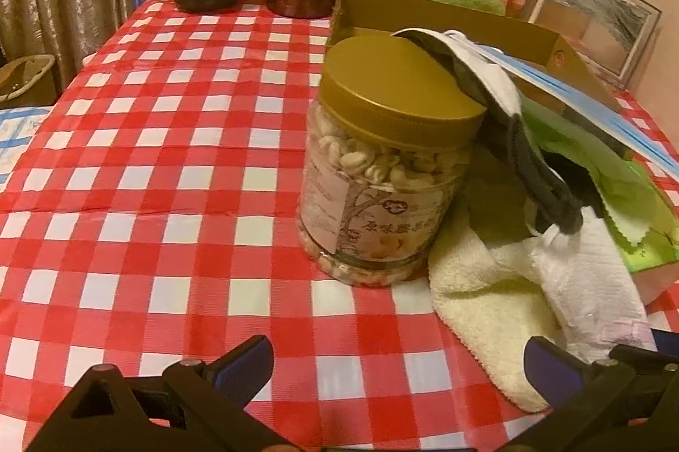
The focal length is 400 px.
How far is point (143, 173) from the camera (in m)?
0.284
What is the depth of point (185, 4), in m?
0.459
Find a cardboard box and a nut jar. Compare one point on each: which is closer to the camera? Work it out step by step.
Cardboard box: pixel (363, 11), depth ≈ 49.8 cm
Nut jar: pixel (393, 125), depth ≈ 18.1 cm
Compare the depths: 18.1 < 49.8
Closer to the camera: nut jar
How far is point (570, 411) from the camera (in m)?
0.072
